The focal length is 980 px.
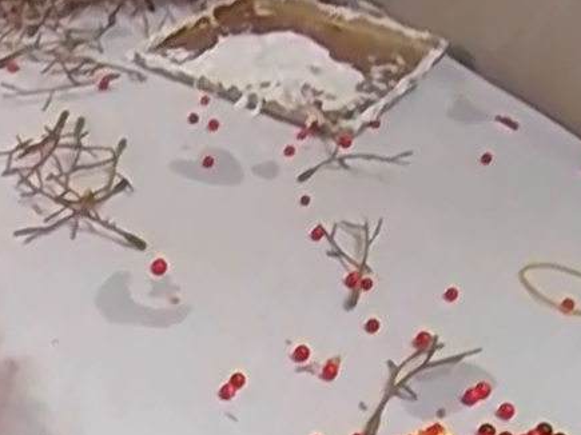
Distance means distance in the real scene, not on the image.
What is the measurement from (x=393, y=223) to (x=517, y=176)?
0.104 meters

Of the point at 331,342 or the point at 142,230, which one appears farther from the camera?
the point at 142,230

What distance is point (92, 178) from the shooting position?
59.3cm

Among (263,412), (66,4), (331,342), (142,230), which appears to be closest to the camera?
(263,412)

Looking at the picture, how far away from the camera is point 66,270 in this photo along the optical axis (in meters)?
0.524

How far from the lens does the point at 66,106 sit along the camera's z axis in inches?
26.25

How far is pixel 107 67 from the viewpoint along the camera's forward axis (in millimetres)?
719

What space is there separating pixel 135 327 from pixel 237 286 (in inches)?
2.51

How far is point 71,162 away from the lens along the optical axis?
1.985ft

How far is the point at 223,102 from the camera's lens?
0.708 metres

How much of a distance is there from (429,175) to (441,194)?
0.019m

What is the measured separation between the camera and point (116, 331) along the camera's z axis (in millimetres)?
489

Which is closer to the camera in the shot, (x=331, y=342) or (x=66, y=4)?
(x=331, y=342)

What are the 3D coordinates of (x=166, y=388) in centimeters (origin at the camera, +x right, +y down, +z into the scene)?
(-5.9, 8.1, 46.1)

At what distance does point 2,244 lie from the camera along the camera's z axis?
0.532 metres

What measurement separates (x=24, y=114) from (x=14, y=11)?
16.6cm

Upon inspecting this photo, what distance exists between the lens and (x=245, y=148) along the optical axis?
0.662 meters

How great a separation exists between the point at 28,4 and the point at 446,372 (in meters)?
0.488

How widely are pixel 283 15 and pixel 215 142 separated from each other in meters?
0.252

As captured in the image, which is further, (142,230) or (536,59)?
(536,59)

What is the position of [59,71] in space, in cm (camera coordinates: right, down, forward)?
(-16.4, -10.4, 69.1)

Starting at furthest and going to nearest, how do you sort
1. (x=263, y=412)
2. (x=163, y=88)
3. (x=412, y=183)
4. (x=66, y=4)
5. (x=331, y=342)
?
(x=66, y=4), (x=163, y=88), (x=412, y=183), (x=331, y=342), (x=263, y=412)

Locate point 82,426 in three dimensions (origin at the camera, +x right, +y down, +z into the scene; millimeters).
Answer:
(-92, 92, 428)
